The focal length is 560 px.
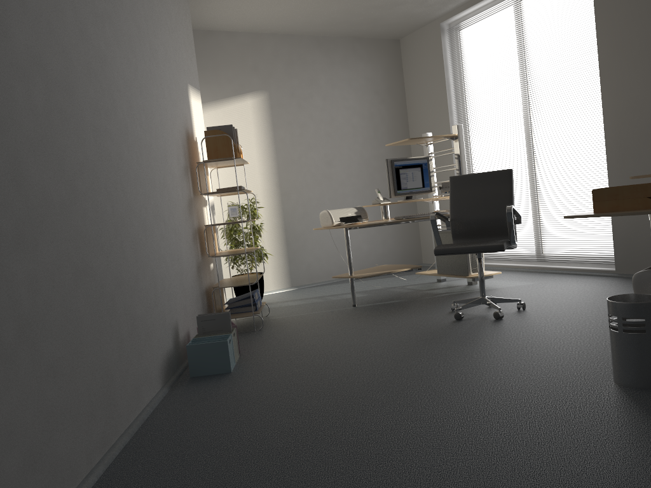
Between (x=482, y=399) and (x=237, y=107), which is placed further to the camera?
(x=237, y=107)

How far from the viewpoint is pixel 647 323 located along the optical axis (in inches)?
92.2

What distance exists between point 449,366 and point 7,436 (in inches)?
81.7

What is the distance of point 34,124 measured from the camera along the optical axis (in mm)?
1969

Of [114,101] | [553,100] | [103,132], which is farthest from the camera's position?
[553,100]

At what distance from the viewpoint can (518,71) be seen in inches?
235

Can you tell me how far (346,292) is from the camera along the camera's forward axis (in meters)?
5.95

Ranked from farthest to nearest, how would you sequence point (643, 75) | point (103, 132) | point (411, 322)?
point (643, 75)
point (411, 322)
point (103, 132)

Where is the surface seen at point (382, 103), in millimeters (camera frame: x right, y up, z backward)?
(732, 1811, -7250)

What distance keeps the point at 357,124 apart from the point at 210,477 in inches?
222

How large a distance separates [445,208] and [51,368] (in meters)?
5.73

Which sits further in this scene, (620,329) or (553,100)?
(553,100)

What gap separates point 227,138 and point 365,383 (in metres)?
2.53

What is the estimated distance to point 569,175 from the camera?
17.9ft

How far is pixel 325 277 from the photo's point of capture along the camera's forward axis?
687cm

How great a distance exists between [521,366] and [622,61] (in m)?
3.29

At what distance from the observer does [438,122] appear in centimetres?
692

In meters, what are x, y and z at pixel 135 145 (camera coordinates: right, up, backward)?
(-1.05, 0.54, -3.12)

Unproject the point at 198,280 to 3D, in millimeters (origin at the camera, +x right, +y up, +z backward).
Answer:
(-974, -281, -4328)

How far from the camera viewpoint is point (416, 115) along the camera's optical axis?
7285 mm

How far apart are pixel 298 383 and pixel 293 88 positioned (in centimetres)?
450

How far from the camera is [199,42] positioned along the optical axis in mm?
6139

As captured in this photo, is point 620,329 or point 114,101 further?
point 114,101
